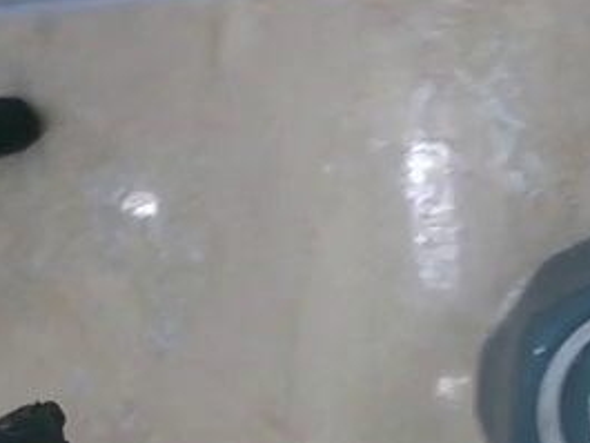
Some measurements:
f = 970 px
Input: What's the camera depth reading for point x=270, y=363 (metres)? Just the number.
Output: 0.320
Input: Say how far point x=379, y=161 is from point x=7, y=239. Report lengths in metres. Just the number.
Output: 0.135
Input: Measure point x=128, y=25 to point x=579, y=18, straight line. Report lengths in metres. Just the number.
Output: 0.150
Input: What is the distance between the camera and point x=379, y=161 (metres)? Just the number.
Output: 0.314
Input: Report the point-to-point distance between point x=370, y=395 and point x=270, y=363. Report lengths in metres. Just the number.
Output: 0.035
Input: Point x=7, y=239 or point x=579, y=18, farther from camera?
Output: point x=7, y=239
